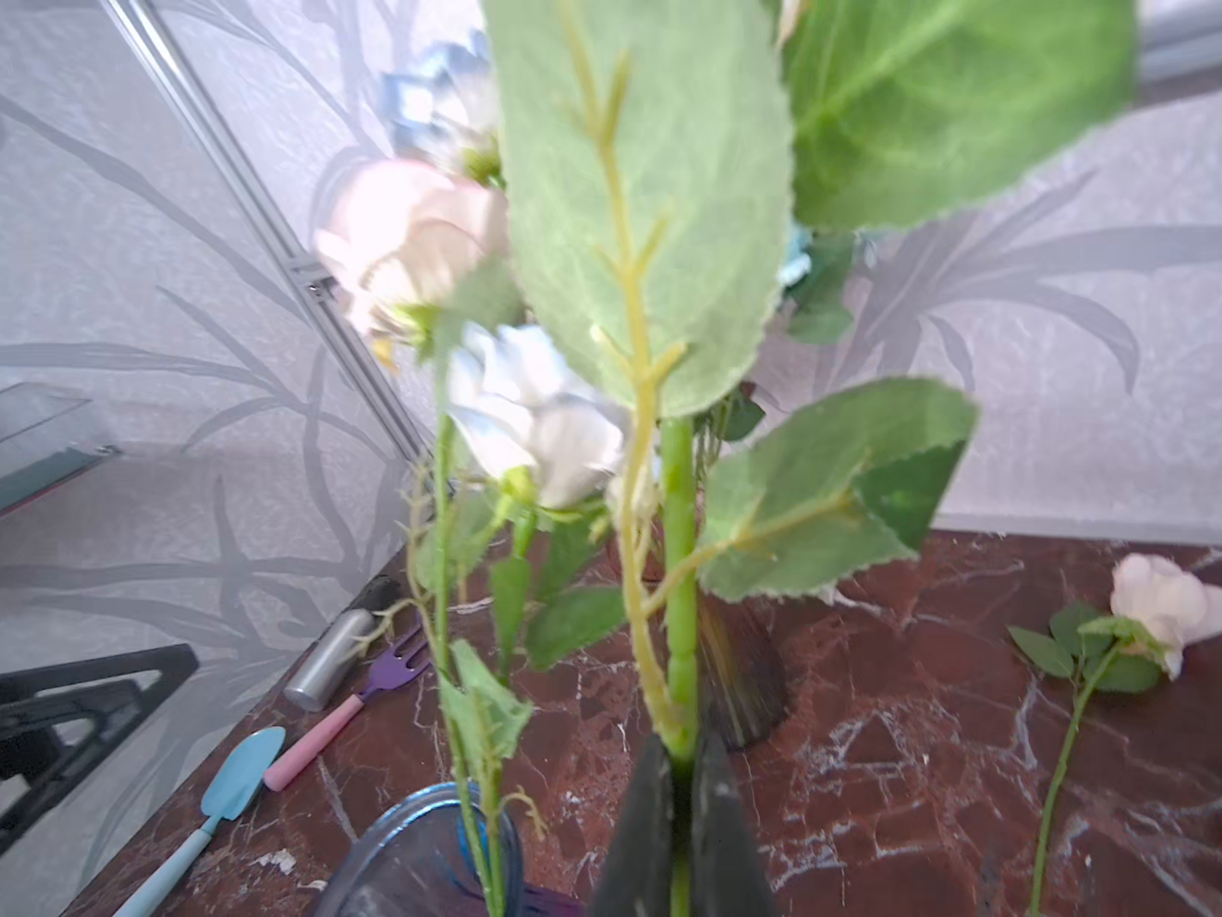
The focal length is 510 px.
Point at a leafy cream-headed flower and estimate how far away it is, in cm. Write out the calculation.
Location: (532, 418)
Opposite edges: (460, 348), (601, 486)
Size in the image = sqrt((601 - 460)^2 + (486 - 348)^2) = 197 px
Real size ≈ 6.5 cm
Distance from the camera = focal length * real size / size in the image = 510 * 6.5 / 197 = 16.8 cm
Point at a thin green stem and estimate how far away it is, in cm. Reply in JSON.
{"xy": [1061, 766], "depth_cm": 37.3}
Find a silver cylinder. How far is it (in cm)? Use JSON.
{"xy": [333, 657], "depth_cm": 63.0}
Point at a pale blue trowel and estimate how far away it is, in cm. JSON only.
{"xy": [237, 781], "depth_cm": 55.1}
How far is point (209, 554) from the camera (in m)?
0.665
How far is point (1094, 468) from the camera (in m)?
0.513
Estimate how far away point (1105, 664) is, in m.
0.407
